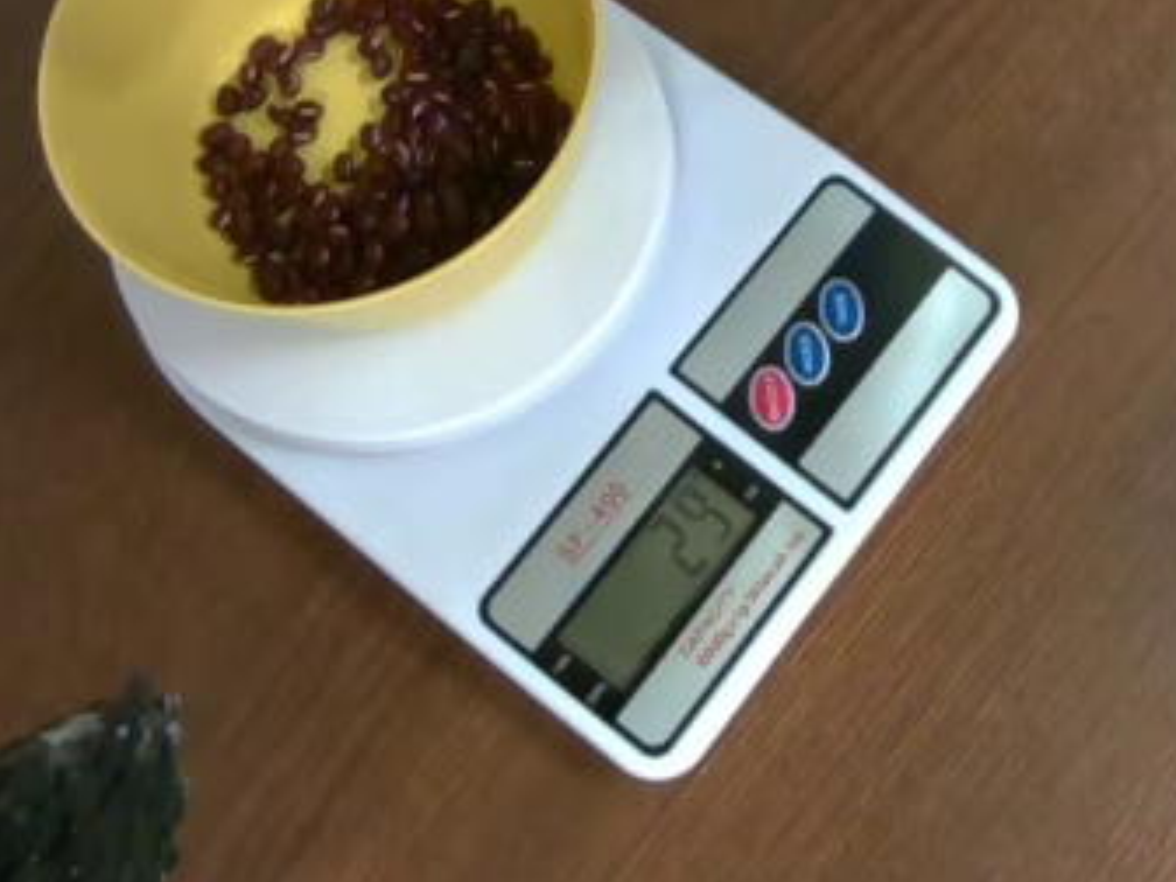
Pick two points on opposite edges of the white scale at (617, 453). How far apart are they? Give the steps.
Actual size ≈ 15.1 cm
Edge pixels: (373, 560), (746, 92)
Apparent size = sqrt((746 - 373)^2 + (560 - 92)^2) = 598 px
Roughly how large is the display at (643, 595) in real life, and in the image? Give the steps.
Actual size ≈ 5.2 cm
Edge pixels: (588, 668), (724, 490)
Apparent size = sqrt((724 - 588)^2 + (668 - 490)^2) = 224 px
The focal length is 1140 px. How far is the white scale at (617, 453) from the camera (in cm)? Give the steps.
Distance from the camera = focal length * actual size / apparent size = 1140 * 15.1 / 598 = 28.8 cm
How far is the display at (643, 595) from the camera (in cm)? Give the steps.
Distance from the camera = focal length * actual size / apparent size = 1140 * 5.2 / 224 = 26.5 cm
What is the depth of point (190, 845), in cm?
27.4
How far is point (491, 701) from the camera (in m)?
0.28
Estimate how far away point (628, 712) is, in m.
0.26
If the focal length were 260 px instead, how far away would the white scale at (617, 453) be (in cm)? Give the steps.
Distance from the camera = focal length * actual size / apparent size = 260 * 15.1 / 598 = 6.6 cm
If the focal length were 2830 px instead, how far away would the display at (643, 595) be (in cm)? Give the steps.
Distance from the camera = focal length * actual size / apparent size = 2830 * 5.2 / 224 = 65.7 cm
